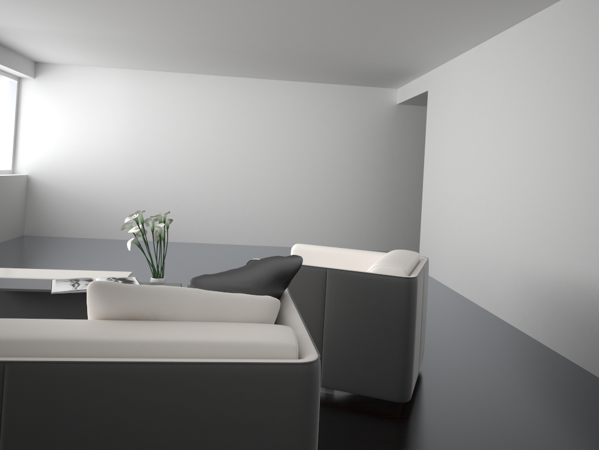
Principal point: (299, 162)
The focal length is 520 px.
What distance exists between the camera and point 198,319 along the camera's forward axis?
4.89 feet

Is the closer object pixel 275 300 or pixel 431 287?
pixel 275 300

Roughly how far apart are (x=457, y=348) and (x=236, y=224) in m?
4.66

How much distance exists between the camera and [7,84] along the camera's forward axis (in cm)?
741

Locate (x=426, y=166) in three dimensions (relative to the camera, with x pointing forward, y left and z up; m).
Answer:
(6.45, -1.59, -0.04)

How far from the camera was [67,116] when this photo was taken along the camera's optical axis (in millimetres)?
7482

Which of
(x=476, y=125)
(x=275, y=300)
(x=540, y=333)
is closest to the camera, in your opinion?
(x=275, y=300)

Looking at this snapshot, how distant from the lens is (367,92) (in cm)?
791

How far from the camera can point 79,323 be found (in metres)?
1.38

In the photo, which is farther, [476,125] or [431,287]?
[431,287]

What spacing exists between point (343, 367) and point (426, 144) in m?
4.33

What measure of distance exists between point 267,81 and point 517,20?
13.7 feet

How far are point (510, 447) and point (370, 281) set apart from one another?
3.02 feet

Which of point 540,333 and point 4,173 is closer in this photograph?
point 540,333

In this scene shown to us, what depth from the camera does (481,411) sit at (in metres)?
2.58

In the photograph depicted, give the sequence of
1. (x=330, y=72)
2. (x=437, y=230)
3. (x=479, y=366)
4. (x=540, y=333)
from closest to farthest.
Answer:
(x=479, y=366) < (x=540, y=333) < (x=437, y=230) < (x=330, y=72)

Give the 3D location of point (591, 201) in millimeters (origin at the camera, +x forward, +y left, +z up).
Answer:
(3297, -1867, -244)

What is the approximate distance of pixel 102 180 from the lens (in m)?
7.52

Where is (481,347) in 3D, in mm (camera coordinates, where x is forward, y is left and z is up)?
(3582, -1263, -1278)

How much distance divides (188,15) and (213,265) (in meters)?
2.85

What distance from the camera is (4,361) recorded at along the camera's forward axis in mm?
1215

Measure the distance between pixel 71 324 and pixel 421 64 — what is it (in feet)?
17.8

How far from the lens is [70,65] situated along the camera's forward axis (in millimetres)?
7499
